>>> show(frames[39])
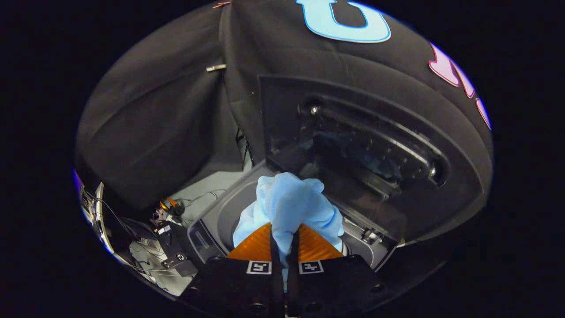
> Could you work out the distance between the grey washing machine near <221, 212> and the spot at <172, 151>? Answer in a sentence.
As the crow flies, the grey washing machine near <221, 212> to the spot at <172, 151> is 77.2 cm.
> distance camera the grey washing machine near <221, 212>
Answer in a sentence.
The grey washing machine near <221, 212> lies at roughly 26.9 cm from the camera.
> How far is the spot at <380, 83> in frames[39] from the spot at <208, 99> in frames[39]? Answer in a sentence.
The distance of the spot at <380, 83> in frames[39] from the spot at <208, 99> in frames[39] is about 83.8 cm.
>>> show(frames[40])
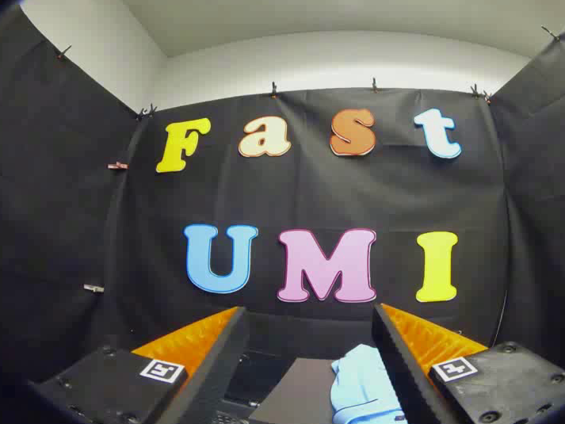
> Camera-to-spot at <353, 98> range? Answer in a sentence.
The z-distance from the camera to the spot at <353, 98> is 108.0 cm.
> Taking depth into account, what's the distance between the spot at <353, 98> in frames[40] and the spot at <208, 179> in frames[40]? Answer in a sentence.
In the real scene, the spot at <353, 98> in frames[40] and the spot at <208, 179> in frames[40] are separated by 79.2 cm, point to point.
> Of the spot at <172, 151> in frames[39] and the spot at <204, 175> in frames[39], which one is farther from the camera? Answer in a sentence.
Of the two, the spot at <204, 175> in frames[39] and the spot at <172, 151> in frames[39], the farther is the spot at <204, 175> in frames[39].
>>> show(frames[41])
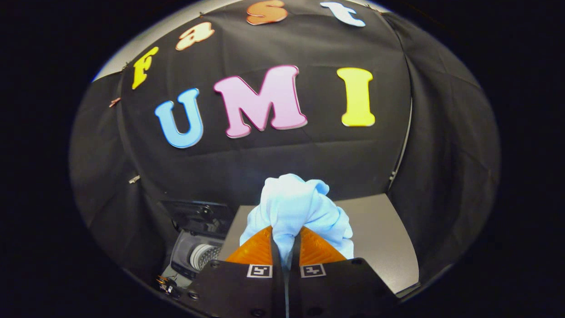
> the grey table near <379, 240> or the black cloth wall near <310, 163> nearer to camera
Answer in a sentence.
Checking the grey table near <379, 240> against the black cloth wall near <310, 163>, the one with less depth is the grey table.
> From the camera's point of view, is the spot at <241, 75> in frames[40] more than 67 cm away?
yes
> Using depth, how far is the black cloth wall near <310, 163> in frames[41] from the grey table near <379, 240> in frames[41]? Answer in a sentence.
The distance separating the black cloth wall near <310, 163> in frames[41] and the grey table near <379, 240> in frames[41] is roughly 50.1 cm.
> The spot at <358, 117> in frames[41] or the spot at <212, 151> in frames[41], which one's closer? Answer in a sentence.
Of the spot at <358, 117> in frames[41] and the spot at <212, 151> in frames[41], the one nearer the lens is the spot at <358, 117> in frames[41].
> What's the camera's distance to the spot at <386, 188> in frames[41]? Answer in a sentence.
Seen from the camera, the spot at <386, 188> in frames[41] lies at a depth of 72.7 cm.
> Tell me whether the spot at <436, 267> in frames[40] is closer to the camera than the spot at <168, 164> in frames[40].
yes
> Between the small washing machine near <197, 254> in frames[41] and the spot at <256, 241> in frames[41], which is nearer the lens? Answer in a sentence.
Checking the spot at <256, 241> in frames[41] against the small washing machine near <197, 254> in frames[41], the one with less depth is the spot at <256, 241> in frames[41].
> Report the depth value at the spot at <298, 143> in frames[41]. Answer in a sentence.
The distance from the camera to the spot at <298, 143> in frames[41] comes out to 63.4 cm.
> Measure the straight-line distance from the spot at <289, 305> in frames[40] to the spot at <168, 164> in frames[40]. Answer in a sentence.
From the spot at <289, 305> in frames[40] to the spot at <168, 164> in frames[40] it is 92.1 cm.
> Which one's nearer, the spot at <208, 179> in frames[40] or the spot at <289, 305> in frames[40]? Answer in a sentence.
Depth-wise, of the spot at <208, 179> in frames[40] and the spot at <289, 305> in frames[40], the nearer is the spot at <289, 305> in frames[40].
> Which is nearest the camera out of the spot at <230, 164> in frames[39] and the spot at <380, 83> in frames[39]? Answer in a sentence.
In the comparison between the spot at <230, 164> in frames[39] and the spot at <380, 83> in frames[39], the closer to the camera is the spot at <380, 83> in frames[39].
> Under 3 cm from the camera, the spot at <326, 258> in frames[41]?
no
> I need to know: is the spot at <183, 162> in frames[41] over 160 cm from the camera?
no
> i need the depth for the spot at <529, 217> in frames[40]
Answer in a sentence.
The spot at <529, 217> in frames[40] lies at roughly 63.1 cm from the camera.
